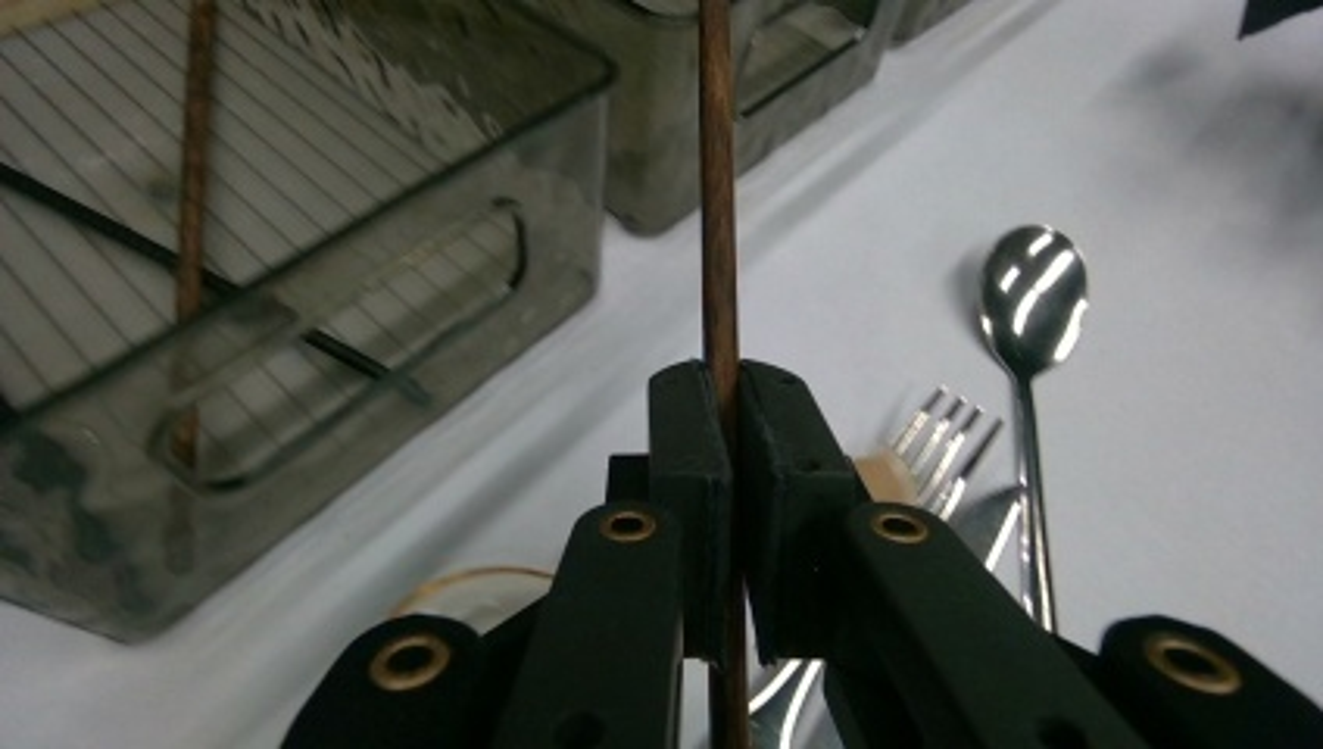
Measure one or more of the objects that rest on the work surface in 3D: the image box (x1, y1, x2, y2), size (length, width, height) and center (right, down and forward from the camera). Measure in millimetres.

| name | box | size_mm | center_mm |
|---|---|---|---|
| silver metal spoon | [980, 225, 1089, 634] | [120, 32, 21] | [114, 8, 197] |

